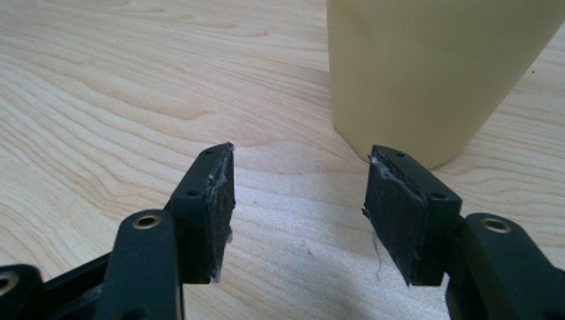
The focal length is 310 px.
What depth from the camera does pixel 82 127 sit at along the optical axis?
197mm

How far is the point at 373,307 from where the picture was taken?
120 millimetres

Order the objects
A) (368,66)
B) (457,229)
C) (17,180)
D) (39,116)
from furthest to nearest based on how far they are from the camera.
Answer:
(39,116)
(17,180)
(368,66)
(457,229)

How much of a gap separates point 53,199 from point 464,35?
7.87 inches

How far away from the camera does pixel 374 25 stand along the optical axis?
0.339 feet

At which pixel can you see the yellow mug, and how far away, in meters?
(437,66), 0.103 meters

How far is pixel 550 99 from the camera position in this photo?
18.1 centimetres

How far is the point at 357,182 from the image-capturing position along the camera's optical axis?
0.511ft

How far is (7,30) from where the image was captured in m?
0.293

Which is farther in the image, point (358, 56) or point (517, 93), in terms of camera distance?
point (517, 93)

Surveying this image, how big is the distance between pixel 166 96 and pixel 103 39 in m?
0.116

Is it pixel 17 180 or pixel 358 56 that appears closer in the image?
pixel 358 56

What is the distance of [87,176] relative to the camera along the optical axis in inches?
6.74

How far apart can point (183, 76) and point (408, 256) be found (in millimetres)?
196

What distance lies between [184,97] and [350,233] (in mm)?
139

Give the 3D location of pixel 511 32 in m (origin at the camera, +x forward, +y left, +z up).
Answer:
(0.092, -0.067, 0.037)

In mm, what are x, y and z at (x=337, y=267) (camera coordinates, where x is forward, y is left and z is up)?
(130, -23, -45)

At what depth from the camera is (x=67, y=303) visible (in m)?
0.061
